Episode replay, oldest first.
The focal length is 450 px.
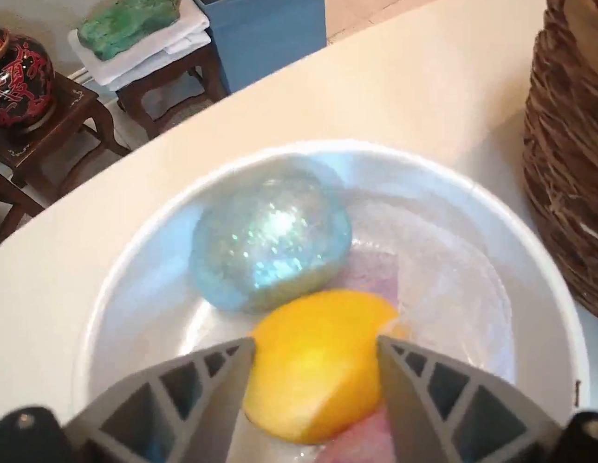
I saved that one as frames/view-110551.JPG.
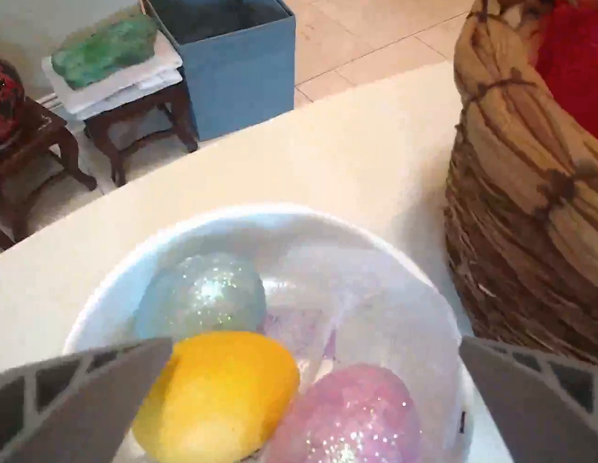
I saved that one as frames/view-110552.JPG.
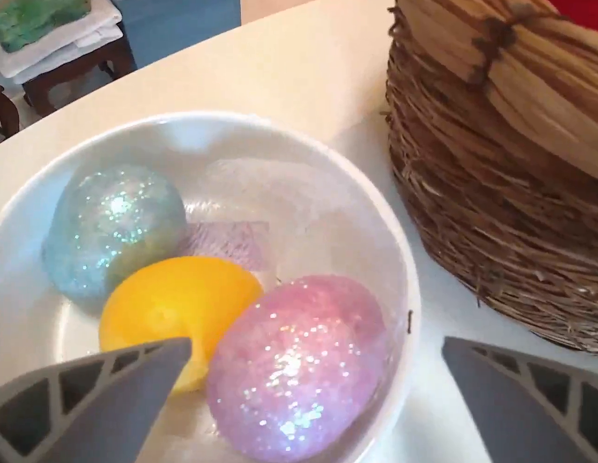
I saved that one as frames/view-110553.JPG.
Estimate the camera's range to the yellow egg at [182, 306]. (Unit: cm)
12.5 centimetres
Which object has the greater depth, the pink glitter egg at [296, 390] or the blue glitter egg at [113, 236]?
the blue glitter egg
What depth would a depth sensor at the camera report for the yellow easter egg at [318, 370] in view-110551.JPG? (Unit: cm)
11.4 centimetres
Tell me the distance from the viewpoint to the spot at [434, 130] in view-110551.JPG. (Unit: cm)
21.4 centimetres
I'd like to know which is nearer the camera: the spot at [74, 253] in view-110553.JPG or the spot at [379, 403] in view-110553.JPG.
the spot at [379, 403] in view-110553.JPG
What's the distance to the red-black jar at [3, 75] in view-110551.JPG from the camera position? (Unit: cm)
83.4 centimetres
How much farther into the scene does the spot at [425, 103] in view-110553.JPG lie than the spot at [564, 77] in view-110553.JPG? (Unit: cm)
5.3 centimetres
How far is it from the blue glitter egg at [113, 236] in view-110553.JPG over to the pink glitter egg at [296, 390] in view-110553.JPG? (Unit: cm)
7.6 centimetres
